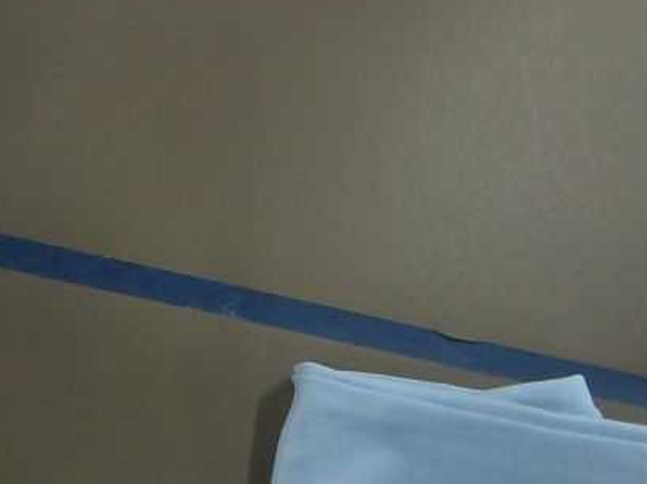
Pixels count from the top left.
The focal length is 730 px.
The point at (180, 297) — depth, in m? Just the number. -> 0.217
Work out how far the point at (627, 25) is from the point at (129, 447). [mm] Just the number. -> 233
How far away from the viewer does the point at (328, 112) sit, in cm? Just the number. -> 24.7
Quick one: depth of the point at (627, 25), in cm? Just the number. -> 28.3
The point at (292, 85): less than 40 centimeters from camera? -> yes
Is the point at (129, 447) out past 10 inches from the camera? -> no
